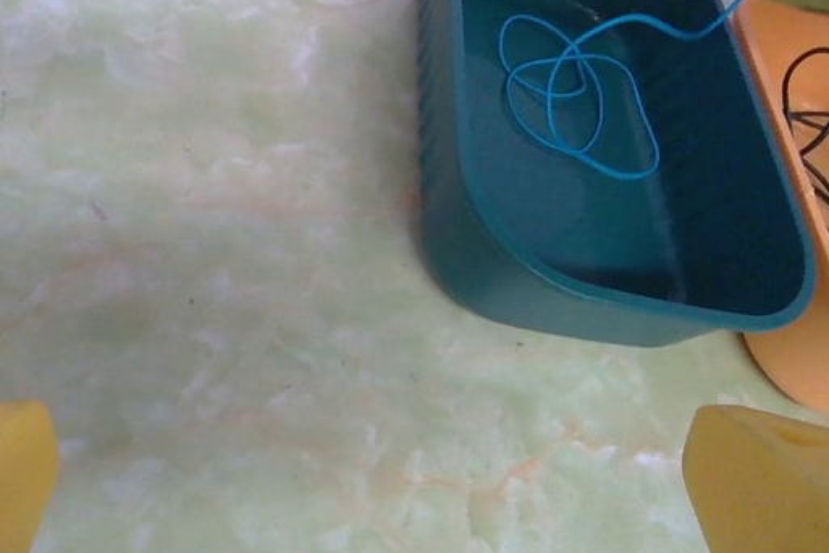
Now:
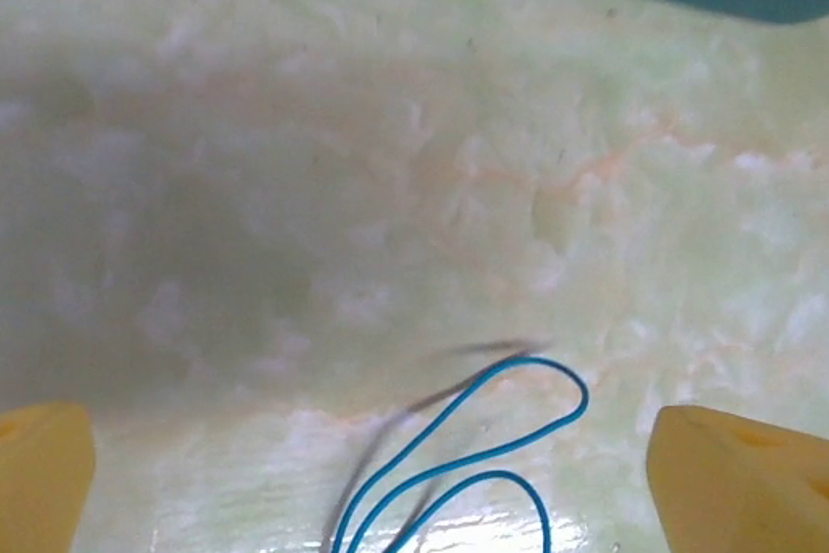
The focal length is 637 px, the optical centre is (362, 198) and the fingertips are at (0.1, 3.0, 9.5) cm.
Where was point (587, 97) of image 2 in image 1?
[506, 413]
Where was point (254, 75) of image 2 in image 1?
[250, 409]
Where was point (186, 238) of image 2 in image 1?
[193, 546]
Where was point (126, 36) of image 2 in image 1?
[160, 386]
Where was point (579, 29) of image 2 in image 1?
[496, 359]
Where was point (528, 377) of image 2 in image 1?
out of view
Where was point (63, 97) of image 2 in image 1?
[111, 433]
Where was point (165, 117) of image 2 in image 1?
[184, 445]
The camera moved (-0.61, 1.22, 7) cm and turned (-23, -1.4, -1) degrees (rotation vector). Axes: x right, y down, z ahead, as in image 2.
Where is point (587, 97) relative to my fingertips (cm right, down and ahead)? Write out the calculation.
Same point in image 1: (506, 413)
Lens distortion: small
Corrected for the turn = (506, 413) rotated by (23, 1.4, 1) degrees = (513, 152)
Disparity in x = 513 - 587 = -74 px
Pixels from centre = 513 - 362 = 151 px
Depth = (focal length × move right - pixels from centre × move ahead) / disparity = (637 × (-0.61) - 151 × 7) / (-74) = (-388.57 - 1057) / (-74) = -1445.57 / (-74) = 19.5 cm
Right of the camera = (x - centre x) × depth / focal length = (587 - 362) × 19.5 / 637 = 6.9 cm
Down from the camera = (y - centre y) × depth / focal length = (97 - 198) × 19.5 / 637 = -3.1 cm
From the fingertips = (right, down, depth) - fingertips = (6.9, -3.1, 19.5) - (0.1, 3.0, 9.5) = (6.8, -6.1, 10.0) cm
Would closing now pinch that exact spot? no
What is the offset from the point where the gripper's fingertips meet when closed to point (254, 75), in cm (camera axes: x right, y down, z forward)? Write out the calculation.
Same point in image 1: (250, 409)
Lens distortion: small
Corrected for the turn = (250, 409) rotated by (23, 1.4, 1) degrees = (270, 144)
Disparity in y = 144 - 75 = 69 px
Pixels from centre = 144 - 198 = -54 px
Depth = (focal length × move down - pixels from centre × move ahead) / disparity = (637 × 1.22 - (-54) × 7) / 69 = (777.14 - (-378)) / 69 = 1155.14 / 69 = 16.7 cm
Right of the camera = (x - centre x) × depth / focal length = (254 - 362) × 16.7 / 637 = -2.8 cm
Down from the camera = (y - centre y) × depth / focal length = (75 - 198) × 16.7 / 637 = -3.2 cm
From the fingertips = (right, down, depth) - fingertips = (-2.8, -3.2, 16.7) - (0.1, 3.0, 9.5) = (-2.9, -6.2, 7.2) cm
Would closing now pinch that exact spot? no
